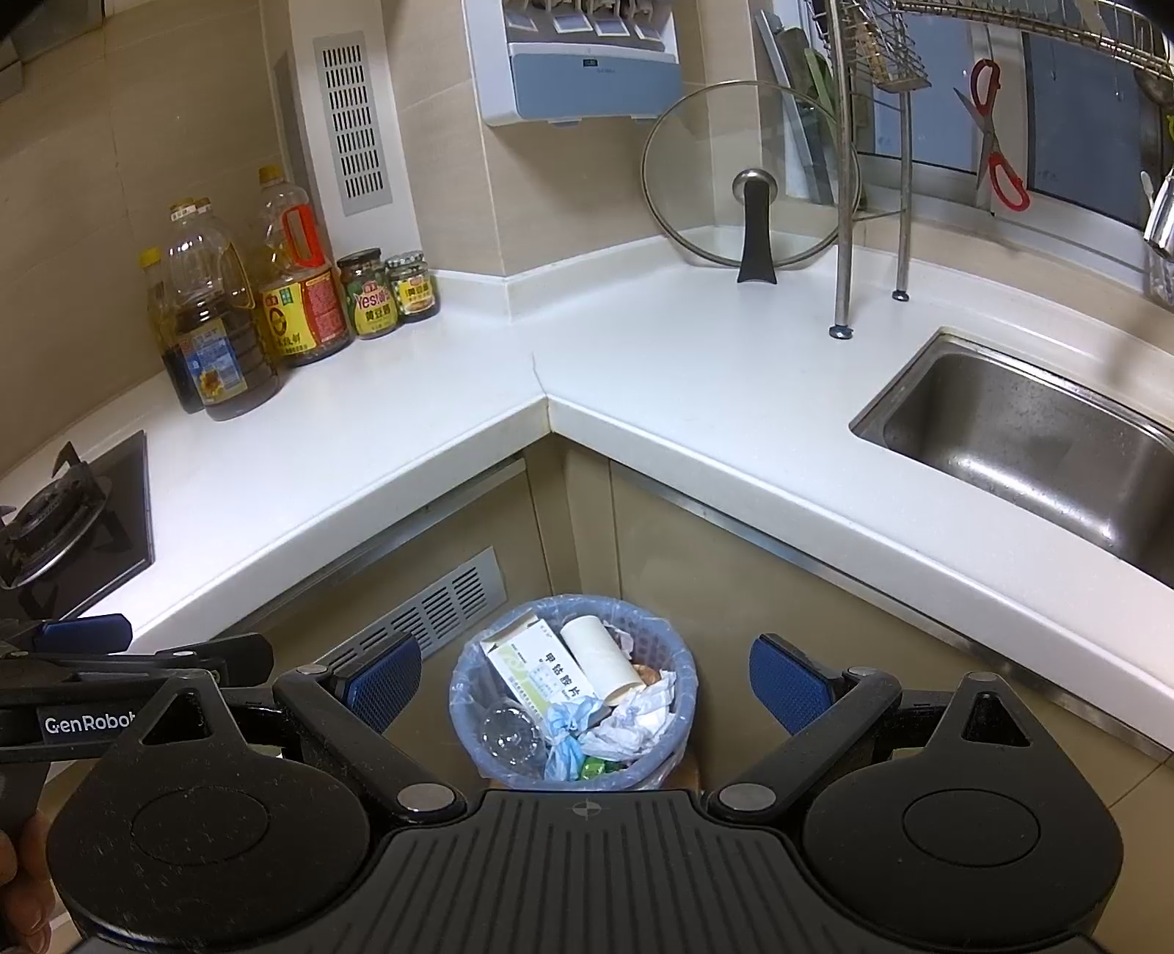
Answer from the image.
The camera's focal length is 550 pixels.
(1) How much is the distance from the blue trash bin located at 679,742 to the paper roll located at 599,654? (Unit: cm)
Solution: I get 12.9 centimeters.
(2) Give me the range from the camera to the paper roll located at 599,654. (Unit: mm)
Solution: Somewhere near 552 millimeters.
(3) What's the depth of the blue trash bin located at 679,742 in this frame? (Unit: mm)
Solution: Approximately 465 millimeters.
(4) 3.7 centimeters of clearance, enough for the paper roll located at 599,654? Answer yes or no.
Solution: No.
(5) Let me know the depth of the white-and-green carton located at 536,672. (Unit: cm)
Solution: 52.8 centimeters.
